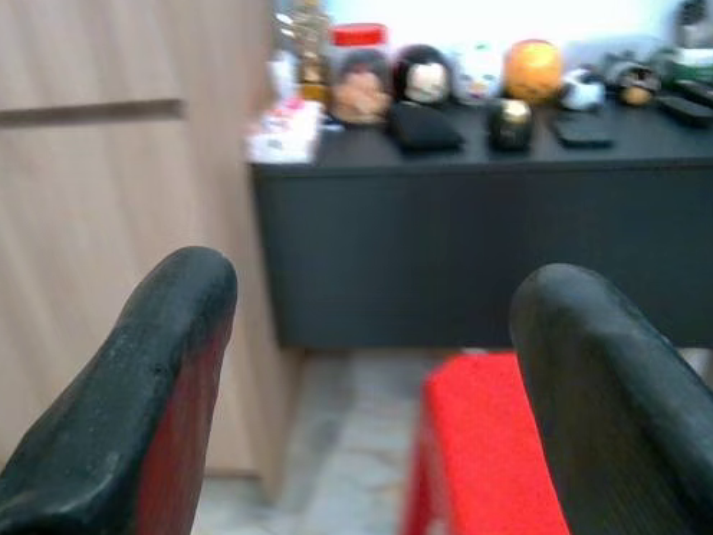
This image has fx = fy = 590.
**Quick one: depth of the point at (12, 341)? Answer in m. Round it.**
approx. 0.86 meters

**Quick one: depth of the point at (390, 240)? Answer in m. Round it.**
approx. 0.92 meters

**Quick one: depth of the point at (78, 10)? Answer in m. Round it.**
approx. 0.59 meters

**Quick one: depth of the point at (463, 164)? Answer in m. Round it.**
approx. 0.86 meters

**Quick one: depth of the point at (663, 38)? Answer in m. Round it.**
approx. 1.12 meters

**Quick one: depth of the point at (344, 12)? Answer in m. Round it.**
approx. 1.12 meters

